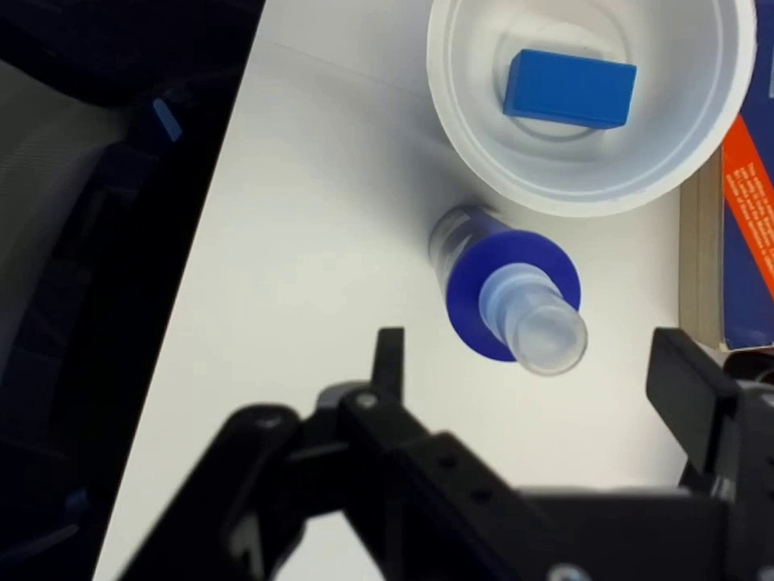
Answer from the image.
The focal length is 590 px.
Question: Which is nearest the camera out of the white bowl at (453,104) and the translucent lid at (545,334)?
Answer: The translucent lid is the nearer one.

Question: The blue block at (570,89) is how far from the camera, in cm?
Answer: Around 30.4 cm.

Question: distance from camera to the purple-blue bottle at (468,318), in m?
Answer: Estimated at 0.226 m.

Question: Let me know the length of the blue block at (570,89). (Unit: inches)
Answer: around 2.5 in

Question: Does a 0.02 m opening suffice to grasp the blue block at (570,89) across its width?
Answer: Nope

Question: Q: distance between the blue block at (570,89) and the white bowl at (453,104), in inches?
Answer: Around 2.6 in, point to point.

